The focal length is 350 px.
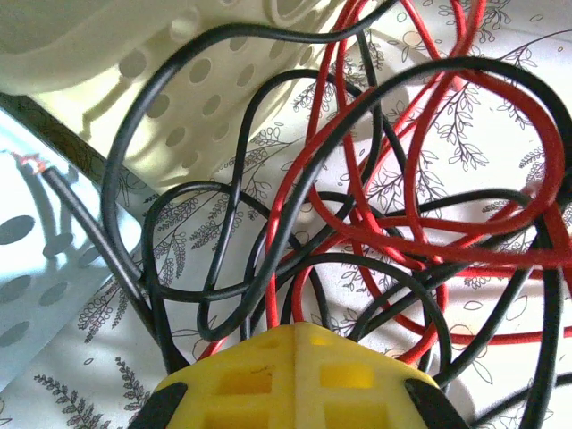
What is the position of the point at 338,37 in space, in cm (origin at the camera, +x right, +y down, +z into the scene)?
(1.6, -5.6, 11.0)

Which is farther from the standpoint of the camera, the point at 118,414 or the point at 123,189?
the point at 123,189

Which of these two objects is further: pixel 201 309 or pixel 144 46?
pixel 201 309

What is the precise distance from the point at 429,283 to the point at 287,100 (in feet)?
0.30

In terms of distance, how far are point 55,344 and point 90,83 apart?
0.10 m

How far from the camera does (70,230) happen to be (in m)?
0.09

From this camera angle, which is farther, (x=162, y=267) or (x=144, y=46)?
(x=162, y=267)

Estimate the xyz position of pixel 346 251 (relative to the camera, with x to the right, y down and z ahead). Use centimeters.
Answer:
(2.1, 1.3, 12.6)

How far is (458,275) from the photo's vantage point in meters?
0.12

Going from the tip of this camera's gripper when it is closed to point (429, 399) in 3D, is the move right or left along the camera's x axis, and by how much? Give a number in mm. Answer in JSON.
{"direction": "right", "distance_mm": 21}

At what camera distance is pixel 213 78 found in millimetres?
97

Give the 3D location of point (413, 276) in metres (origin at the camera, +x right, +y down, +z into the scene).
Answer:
(0.037, 0.018, 0.104)

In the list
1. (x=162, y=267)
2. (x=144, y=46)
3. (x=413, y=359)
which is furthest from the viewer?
(x=162, y=267)

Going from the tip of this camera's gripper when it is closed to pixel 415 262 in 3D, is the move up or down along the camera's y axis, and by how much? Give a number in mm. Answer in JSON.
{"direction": "up", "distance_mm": 20}

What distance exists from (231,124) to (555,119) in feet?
0.30

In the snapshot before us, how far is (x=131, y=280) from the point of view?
0.08 m

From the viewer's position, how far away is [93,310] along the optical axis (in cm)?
12.6

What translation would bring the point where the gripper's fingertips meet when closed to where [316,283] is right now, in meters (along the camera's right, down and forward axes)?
(0.008, -0.010, 0.029)

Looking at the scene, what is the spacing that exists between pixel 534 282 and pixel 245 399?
0.11 m

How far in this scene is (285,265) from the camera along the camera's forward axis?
0.12 metres

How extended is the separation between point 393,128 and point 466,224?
0.06 meters

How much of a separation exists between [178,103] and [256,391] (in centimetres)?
7.3

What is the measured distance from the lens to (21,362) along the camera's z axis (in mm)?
112

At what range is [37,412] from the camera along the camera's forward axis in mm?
116

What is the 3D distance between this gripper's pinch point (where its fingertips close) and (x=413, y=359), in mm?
40

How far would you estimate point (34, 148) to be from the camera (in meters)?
0.07

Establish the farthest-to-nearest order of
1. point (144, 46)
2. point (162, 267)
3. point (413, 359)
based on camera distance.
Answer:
1. point (162, 267)
2. point (413, 359)
3. point (144, 46)
